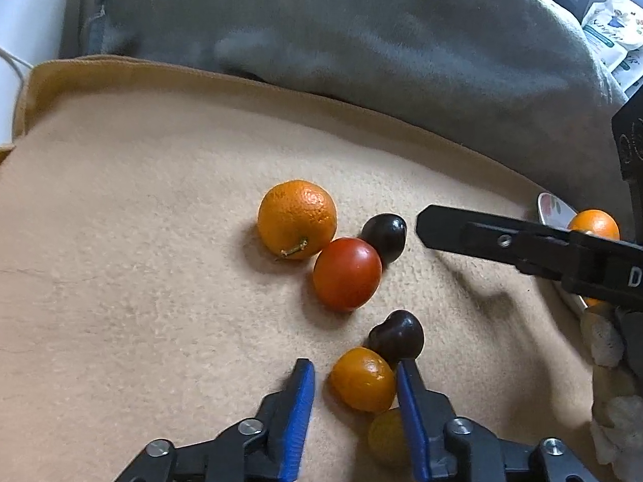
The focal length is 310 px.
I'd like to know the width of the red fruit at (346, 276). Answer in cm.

Approximately 2.9 centimeters.

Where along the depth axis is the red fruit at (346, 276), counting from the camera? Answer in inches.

Approximately 5.1 inches.

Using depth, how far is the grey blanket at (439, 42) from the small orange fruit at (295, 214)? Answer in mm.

Approximately 172 millimeters.

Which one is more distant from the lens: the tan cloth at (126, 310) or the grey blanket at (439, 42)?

The grey blanket.

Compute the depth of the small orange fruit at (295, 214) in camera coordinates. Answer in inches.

Approximately 5.0 inches.

